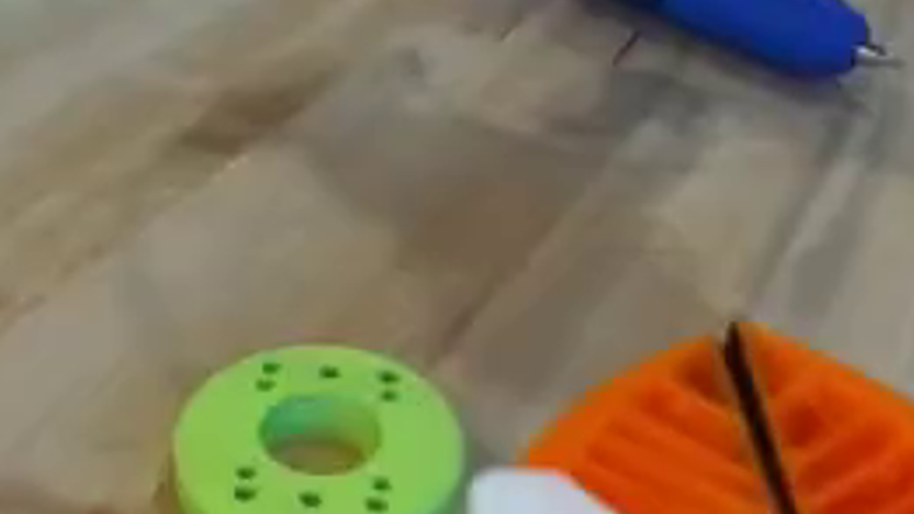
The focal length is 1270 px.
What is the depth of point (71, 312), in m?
0.456
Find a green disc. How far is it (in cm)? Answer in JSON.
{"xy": [320, 442], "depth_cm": 40.8}
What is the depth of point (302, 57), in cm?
63.1
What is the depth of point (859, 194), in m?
0.566
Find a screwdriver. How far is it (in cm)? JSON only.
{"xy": [761, 12], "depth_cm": 63.8}
